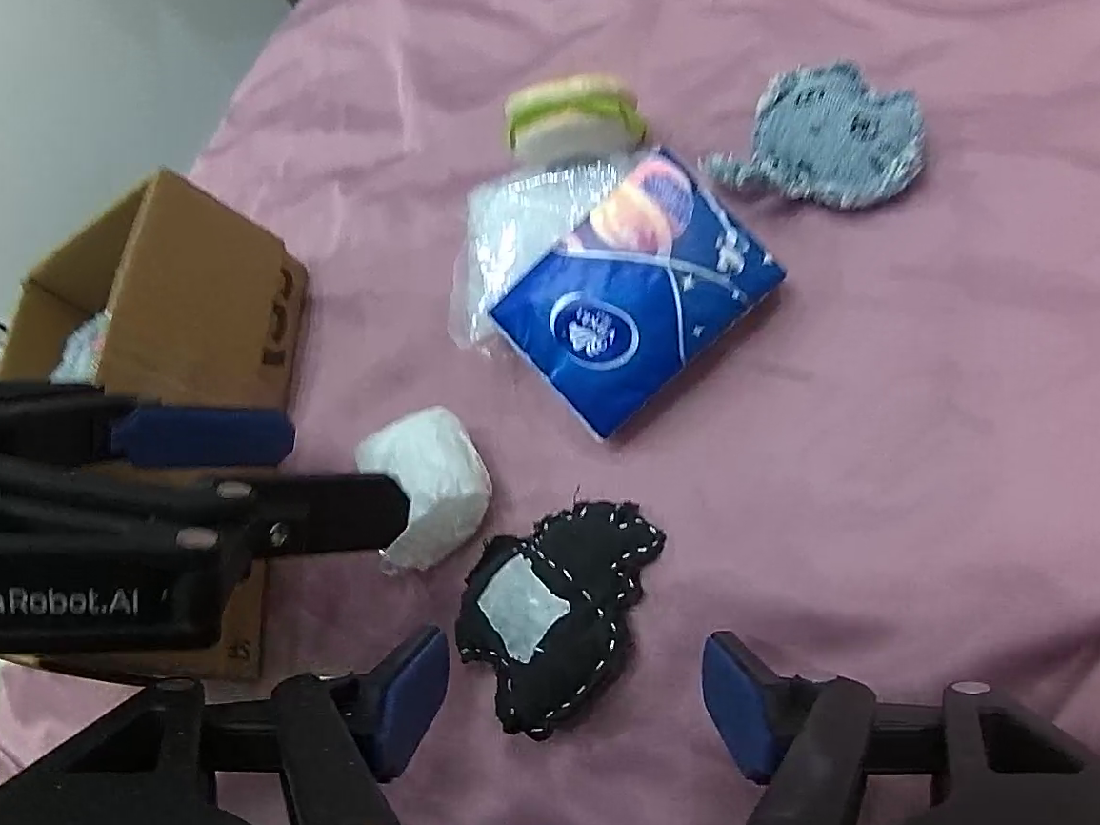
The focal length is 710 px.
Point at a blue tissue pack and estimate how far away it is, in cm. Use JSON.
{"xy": [650, 279], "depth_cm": 19.1}
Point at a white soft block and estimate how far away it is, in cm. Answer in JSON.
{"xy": [423, 451], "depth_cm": 21.8}
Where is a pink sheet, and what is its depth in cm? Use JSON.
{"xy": [1010, 438], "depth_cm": 15.7}
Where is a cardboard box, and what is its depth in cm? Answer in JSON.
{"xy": [201, 291], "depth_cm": 25.4}
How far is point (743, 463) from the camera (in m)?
0.191
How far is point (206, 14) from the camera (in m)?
1.153
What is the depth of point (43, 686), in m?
0.330
